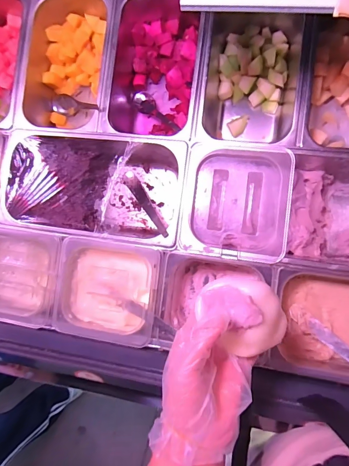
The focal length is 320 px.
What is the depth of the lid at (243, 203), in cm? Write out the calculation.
Edges: (240, 146), (228, 258)
Real size ≈ 17.5 cm
Apparent size = √((240 − 228)² + (258 − 146)²) = 113 px
Depth = focal length × real size ÷ apparent size = 320 × 17.5 ÷ 113 = 49.6 cm
